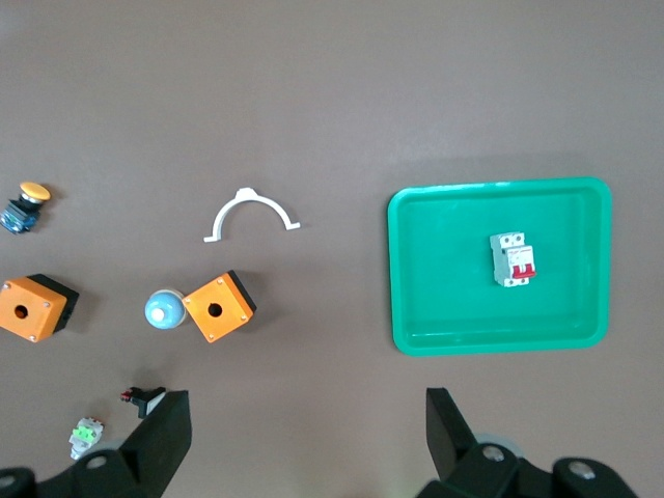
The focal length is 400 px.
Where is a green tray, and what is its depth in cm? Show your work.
Pixel: (399, 270)
Opposite edges: (389, 272), (610, 261)
Apparent size = √((610 − 389)² + (272 − 261)²) = 221 px
Actual size ≈ 33.4 cm
Depth = focal length × actual size / apparent size = 400 × 33.4 / 221 = 60.5 cm
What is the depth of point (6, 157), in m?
0.630
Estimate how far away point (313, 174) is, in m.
0.620
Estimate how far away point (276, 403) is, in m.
0.674
